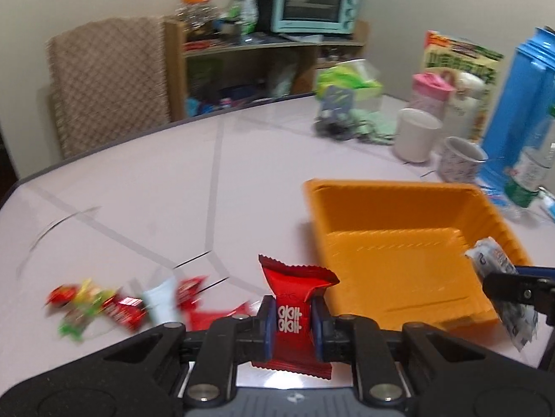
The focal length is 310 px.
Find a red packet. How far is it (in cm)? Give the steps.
Position in the image: (294, 286)
Opposite edges: (290, 371), (299, 265)
Size in pixels = sqrt((299 - 290)**2 + (371 - 265)**2) = 106 px
Actual size ~ 5.5 cm
Depth = focal length * actual size / size in pixels = 310 * 5.5 / 106 = 16.1 cm
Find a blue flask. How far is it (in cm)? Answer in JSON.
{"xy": [538, 78], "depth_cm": 36.7}
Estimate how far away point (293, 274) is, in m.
0.163
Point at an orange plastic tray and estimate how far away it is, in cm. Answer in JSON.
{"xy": [394, 242], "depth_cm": 41.0}
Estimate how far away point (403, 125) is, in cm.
53.9
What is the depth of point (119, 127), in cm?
100.4
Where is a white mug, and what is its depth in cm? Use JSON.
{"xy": [418, 130], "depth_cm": 52.4}
